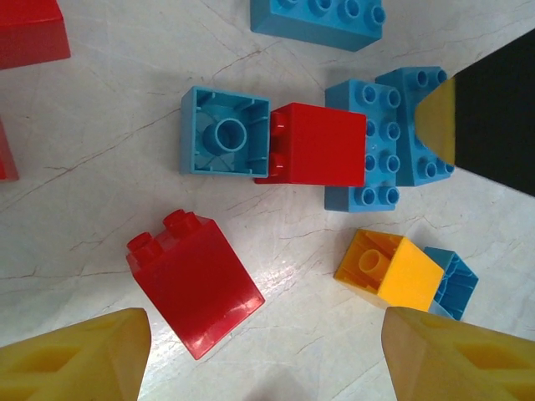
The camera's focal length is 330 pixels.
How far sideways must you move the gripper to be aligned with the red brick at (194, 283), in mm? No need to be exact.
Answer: 24 millimetres to the left.
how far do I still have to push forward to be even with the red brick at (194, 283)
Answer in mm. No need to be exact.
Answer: 19 millimetres.
